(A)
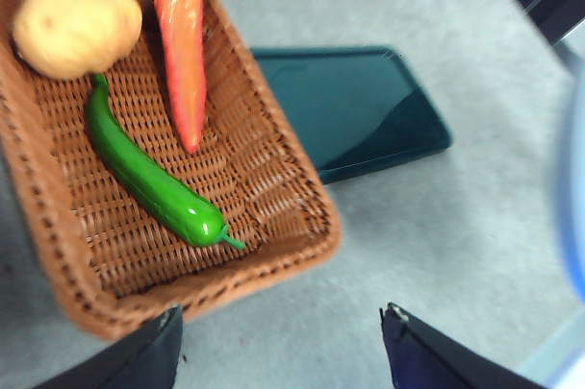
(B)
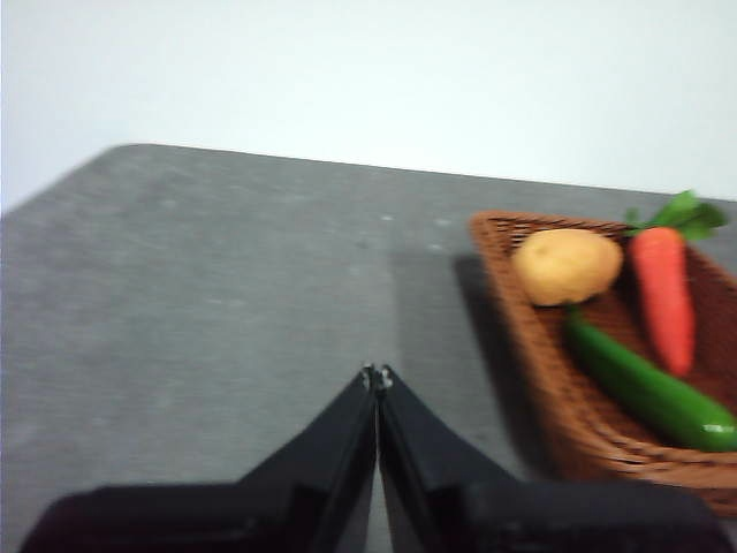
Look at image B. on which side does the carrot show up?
right
